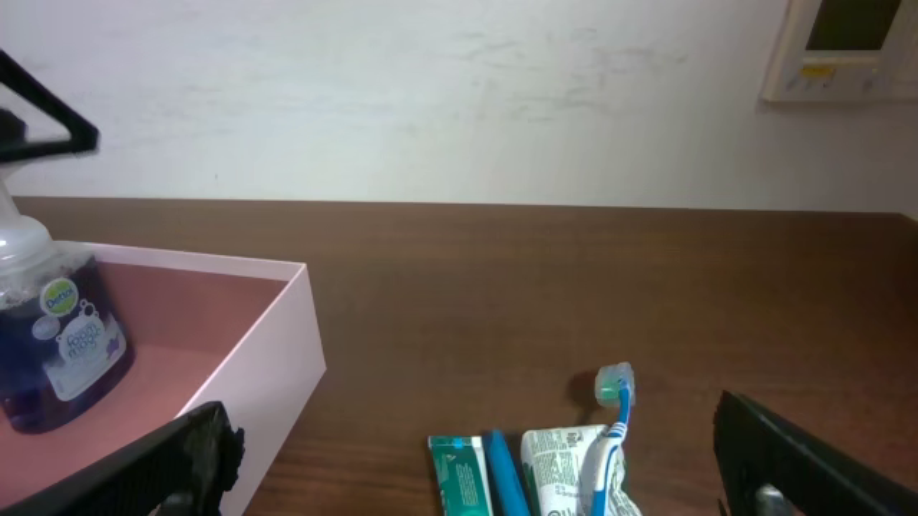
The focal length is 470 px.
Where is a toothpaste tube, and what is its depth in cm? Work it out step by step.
Position in the image: (456, 452)
Opposite edges: (437, 479), (486, 472)
Size in the image = sqrt((486 - 437)^2 + (479 - 472)^2) = 49 px
Physical size: about 2.7 cm
Depth = focal length * physical size / size in the image = 470 * 2.7 / 49 = 25.9 cm
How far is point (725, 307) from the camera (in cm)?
42.3
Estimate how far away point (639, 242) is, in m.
0.535
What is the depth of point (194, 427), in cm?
8.2
